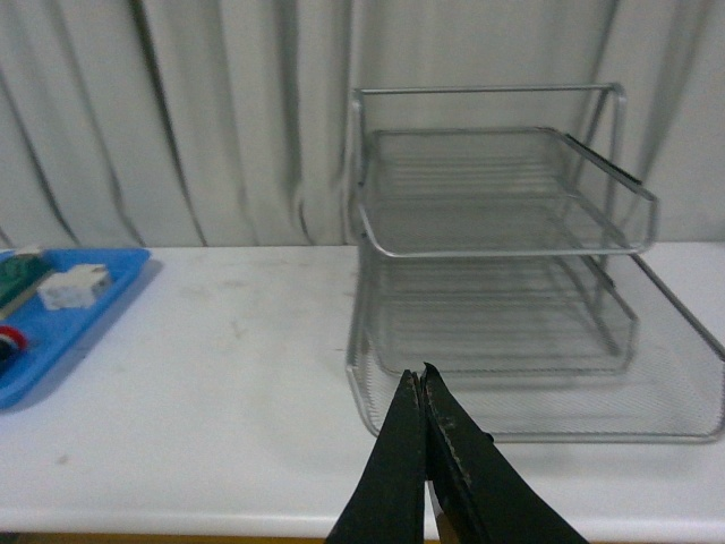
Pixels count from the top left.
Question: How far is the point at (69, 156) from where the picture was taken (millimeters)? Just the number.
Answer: 667

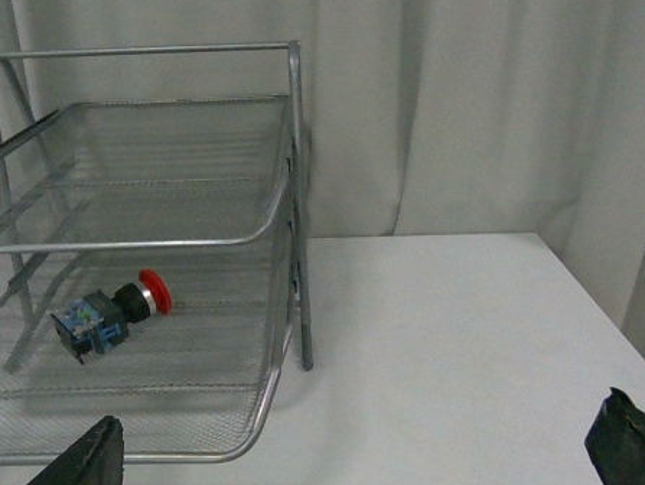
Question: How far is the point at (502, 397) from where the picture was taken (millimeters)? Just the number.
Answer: 493

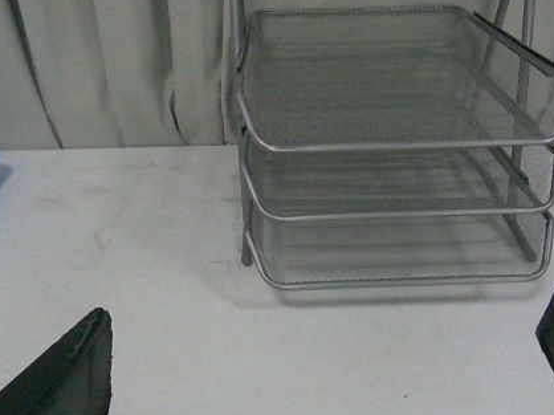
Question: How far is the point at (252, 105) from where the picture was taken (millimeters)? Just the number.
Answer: 421

